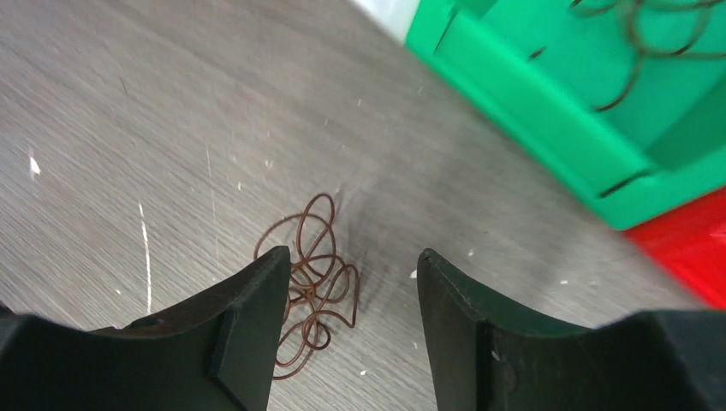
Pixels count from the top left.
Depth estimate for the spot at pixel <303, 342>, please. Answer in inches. About 8.3 inches.
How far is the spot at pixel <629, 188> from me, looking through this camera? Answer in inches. About 5.2 inches.
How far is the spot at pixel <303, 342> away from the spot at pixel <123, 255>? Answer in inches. About 5.3 inches apart.
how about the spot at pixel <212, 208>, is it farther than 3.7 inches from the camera yes
